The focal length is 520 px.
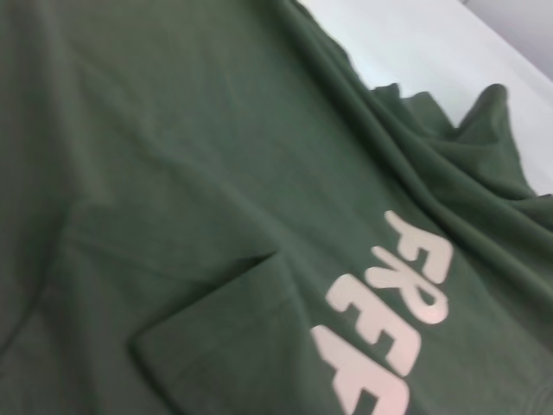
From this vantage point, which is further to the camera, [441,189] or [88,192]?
[441,189]

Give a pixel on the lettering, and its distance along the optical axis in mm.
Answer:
[389, 321], 267 mm

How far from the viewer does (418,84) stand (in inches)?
18.53

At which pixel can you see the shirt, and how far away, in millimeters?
(174, 173), 261 millimeters

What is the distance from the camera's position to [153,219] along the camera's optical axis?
0.774 ft

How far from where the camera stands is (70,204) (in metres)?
0.218

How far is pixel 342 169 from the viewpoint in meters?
0.332

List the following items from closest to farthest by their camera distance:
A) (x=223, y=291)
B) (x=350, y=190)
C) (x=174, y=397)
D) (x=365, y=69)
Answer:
(x=174, y=397) → (x=223, y=291) → (x=350, y=190) → (x=365, y=69)

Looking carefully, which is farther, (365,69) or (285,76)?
(365,69)

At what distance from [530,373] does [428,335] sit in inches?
2.73

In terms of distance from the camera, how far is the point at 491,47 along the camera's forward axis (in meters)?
0.635

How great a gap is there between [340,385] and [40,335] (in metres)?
0.124

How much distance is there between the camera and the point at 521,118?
539 millimetres

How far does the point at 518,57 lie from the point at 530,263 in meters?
0.407

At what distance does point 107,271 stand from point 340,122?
8.29 inches

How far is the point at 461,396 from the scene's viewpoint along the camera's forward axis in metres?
0.258

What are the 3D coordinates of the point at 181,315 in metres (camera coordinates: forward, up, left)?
(0.210, -0.041, 0.035)

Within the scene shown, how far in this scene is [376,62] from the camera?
45.7 centimetres

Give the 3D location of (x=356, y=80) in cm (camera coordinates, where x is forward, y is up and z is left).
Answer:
(36.6, 9.0, -5.9)
